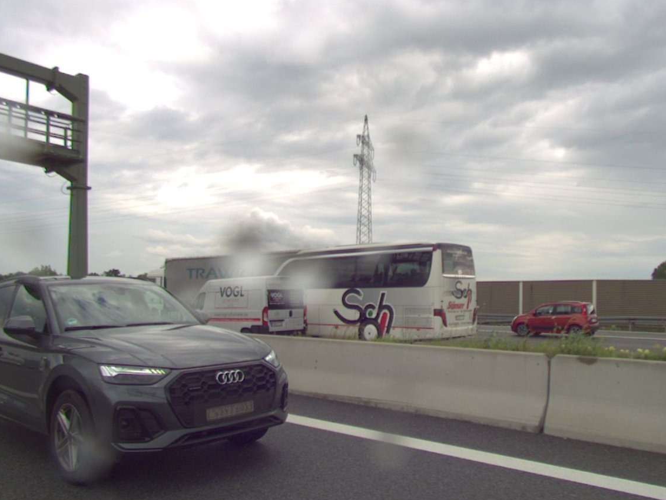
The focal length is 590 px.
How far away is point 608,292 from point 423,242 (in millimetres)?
24475

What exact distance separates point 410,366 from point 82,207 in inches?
586

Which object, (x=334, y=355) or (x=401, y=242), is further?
(x=401, y=242)

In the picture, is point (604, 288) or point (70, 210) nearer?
point (70, 210)

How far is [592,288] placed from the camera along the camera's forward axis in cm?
3908

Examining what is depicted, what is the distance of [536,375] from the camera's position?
621 centimetres

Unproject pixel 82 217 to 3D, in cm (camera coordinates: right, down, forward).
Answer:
(-792, -96, 1889)

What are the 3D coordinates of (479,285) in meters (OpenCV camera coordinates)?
(4.78, 1.12, 18.90)

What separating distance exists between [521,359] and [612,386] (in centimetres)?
97

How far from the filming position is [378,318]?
66.8ft

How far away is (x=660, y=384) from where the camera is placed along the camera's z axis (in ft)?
17.6

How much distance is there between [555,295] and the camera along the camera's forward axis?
40.4m

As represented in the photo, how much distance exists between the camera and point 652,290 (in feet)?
121

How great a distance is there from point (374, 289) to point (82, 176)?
401 inches

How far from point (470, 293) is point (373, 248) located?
4.09 meters

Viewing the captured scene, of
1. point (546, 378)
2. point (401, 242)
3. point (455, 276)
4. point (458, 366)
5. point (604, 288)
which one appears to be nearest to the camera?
point (546, 378)

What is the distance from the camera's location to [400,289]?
19780mm

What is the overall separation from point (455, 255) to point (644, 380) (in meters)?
13.1

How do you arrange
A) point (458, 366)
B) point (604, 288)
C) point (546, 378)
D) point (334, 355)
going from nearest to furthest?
1. point (546, 378)
2. point (458, 366)
3. point (334, 355)
4. point (604, 288)

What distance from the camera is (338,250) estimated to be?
72.4 ft

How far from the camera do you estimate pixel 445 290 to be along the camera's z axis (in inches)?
733

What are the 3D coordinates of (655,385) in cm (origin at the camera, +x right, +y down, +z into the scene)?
(306, 125, 542)

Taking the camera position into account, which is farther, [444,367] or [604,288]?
[604,288]
